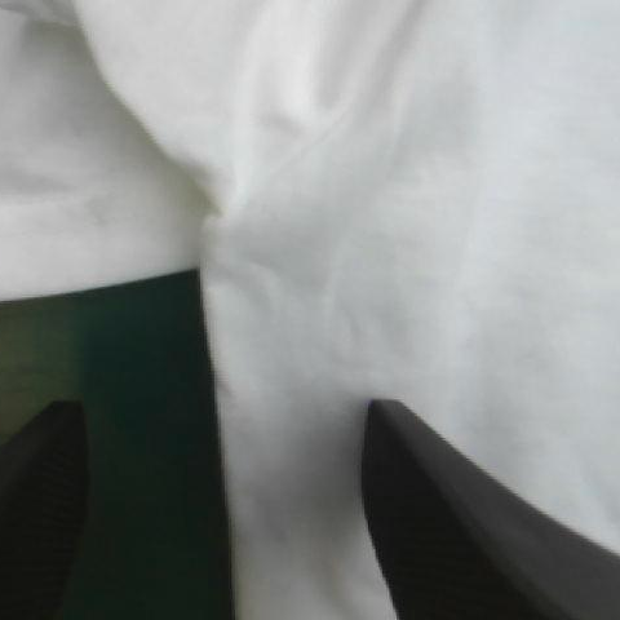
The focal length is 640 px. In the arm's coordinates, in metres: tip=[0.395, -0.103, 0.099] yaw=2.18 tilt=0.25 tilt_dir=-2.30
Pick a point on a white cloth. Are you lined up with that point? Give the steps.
White cloth: at (57, 199)
Spot straight below the gripper: (232, 440)
Error right in the image ≈ -0.033 m
Error up in the image ≈ 0.047 m
Image right, in the arm's axes = (cos(yaw), sin(yaw)) = (cos(2.18), sin(2.18)) = (-0.572, 0.820)
Image up, in the arm's axes = (-sin(yaw), cos(yaw)) = (-0.820, -0.572)
Move = error right × image right + error up × image up = -0.033 × (-0.572, 0.820) + 0.047 × (-0.820, -0.572) = (-0.020, -0.054) m
New position = tip + move = (0.395, -0.103) + (-0.020, -0.054) = (0.375, -0.157) m
Distance to move = √((-0.020)² + (-0.054)²) = 0.058 m
Lined up (within 0.02 m)? 0.058 ≥ 0.02, so no
